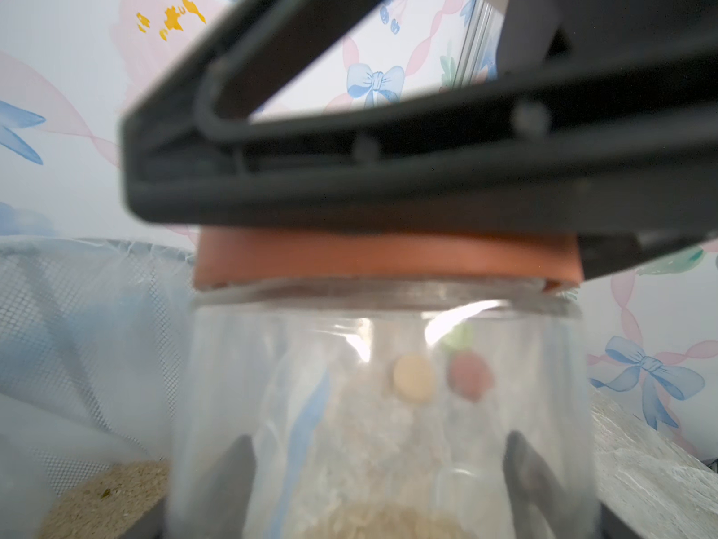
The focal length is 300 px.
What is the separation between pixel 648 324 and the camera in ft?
1.703

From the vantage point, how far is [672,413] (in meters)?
0.515

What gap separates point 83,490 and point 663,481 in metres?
0.740

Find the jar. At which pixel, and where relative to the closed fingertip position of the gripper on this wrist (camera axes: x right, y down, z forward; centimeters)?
(374, 396), offset (-0.4, -3.3, -4.6)

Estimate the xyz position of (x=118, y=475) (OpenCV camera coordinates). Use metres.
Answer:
(-0.229, 0.186, 0.302)

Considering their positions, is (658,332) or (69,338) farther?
(658,332)

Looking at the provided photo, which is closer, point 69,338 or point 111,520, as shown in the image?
point 69,338

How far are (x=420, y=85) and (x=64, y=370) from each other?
2.267 feet

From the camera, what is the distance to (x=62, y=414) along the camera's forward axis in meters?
0.245

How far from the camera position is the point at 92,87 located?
0.366 meters

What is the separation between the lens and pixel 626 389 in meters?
0.565

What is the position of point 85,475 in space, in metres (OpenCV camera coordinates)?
(-0.243, 0.172, 0.283)

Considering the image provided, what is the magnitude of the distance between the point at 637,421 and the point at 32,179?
3.136 ft

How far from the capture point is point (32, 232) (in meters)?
0.391

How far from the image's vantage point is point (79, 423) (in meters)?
0.257

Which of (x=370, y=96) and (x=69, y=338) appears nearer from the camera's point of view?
(x=69, y=338)

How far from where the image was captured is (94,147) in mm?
390

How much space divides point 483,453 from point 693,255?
2.204 ft
